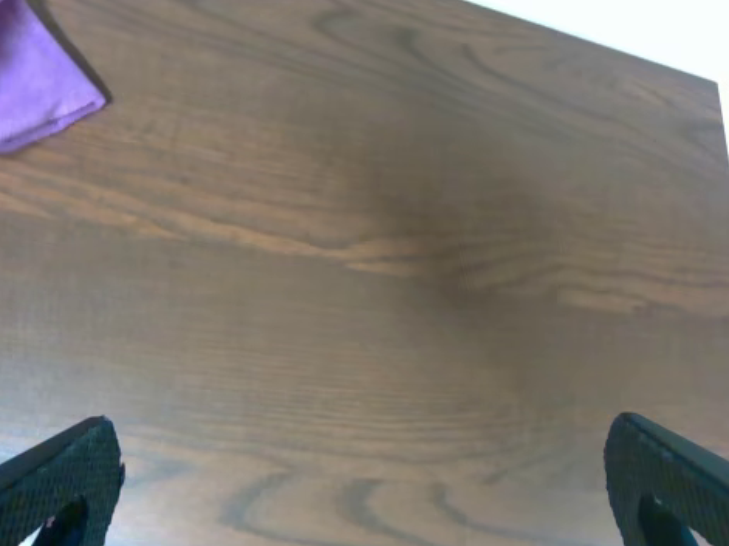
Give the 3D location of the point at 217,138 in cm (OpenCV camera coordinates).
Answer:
(-13.5, -12.3, 45.6)

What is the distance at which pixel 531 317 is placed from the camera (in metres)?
0.51

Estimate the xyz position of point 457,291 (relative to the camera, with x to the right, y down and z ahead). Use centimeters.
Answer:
(9.0, 1.8, 49.2)

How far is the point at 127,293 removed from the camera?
40.1 centimetres

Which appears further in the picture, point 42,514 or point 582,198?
point 582,198

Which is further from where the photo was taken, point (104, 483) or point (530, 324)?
point (530, 324)

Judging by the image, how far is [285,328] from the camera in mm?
432

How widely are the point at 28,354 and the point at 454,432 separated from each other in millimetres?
353

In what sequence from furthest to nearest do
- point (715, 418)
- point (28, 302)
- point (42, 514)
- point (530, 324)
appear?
point (715, 418) > point (530, 324) > point (28, 302) > point (42, 514)

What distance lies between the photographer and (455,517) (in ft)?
1.43

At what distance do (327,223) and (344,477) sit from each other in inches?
8.75

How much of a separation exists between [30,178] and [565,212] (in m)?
0.52

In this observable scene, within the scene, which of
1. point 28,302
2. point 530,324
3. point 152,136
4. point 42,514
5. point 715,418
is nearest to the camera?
point 42,514

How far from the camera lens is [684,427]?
532mm

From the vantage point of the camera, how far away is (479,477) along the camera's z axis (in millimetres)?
451

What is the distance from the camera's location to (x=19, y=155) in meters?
0.40

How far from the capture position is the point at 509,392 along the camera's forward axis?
1.579 ft

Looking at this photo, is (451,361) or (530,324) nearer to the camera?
(451,361)

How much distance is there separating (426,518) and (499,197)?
32.2 centimetres

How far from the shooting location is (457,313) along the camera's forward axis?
48.6 centimetres

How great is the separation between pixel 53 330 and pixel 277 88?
0.962 feet

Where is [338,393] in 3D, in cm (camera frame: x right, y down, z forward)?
(-2.3, 10.4, 43.2)

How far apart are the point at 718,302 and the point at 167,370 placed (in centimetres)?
60.6
